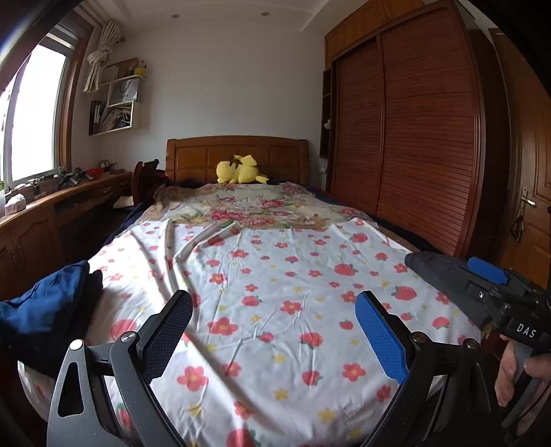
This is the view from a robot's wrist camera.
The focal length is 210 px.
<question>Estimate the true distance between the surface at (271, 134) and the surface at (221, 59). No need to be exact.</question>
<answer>1.0 metres</answer>
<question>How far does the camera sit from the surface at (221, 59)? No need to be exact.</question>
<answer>1.7 metres</answer>
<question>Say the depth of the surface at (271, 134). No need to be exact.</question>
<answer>2.1 metres</answer>
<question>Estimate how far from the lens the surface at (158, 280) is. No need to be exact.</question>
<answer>0.4 metres</answer>
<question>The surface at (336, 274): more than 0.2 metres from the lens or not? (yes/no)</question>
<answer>Yes</answer>
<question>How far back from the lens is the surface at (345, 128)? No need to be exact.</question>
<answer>1.7 metres</answer>
